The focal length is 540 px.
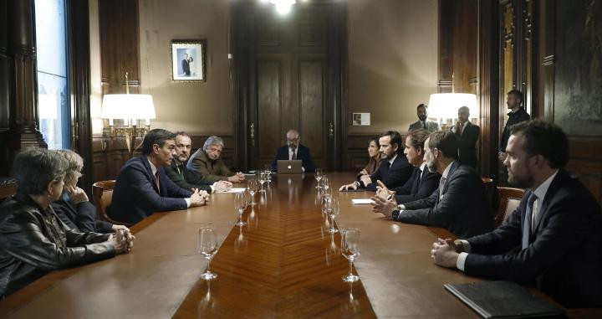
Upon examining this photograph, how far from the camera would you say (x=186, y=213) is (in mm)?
3359

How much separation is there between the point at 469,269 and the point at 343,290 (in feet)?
1.54

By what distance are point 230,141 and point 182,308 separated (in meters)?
6.75

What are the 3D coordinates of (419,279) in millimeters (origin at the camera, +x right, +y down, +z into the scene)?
(407, 412, 1858)

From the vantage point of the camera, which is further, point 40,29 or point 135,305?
point 40,29

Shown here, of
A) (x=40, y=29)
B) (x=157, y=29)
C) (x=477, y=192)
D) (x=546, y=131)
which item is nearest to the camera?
(x=546, y=131)

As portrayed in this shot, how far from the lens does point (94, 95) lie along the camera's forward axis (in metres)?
6.99

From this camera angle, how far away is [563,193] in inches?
75.4

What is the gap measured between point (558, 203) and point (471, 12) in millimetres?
6458

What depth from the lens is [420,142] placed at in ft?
12.3

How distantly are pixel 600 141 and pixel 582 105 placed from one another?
18.1 inches

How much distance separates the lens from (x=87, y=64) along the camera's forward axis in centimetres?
648

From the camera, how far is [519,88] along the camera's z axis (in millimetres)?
6457

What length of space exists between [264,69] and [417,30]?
2.44 m

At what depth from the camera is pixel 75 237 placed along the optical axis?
8.36 feet

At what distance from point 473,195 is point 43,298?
218 centimetres

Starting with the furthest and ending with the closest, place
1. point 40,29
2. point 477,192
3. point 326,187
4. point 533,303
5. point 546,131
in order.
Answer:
point 40,29 > point 326,187 > point 477,192 > point 546,131 > point 533,303

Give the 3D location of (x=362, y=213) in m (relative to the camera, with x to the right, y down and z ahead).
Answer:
(0.37, 0.32, 3.26)

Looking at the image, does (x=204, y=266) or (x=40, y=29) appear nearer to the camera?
(x=204, y=266)

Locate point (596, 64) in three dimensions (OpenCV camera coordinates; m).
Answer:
(2.62, -0.84, 4.79)

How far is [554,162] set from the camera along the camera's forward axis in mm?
2021

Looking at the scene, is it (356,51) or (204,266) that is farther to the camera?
(356,51)

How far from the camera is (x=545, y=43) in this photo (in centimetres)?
575
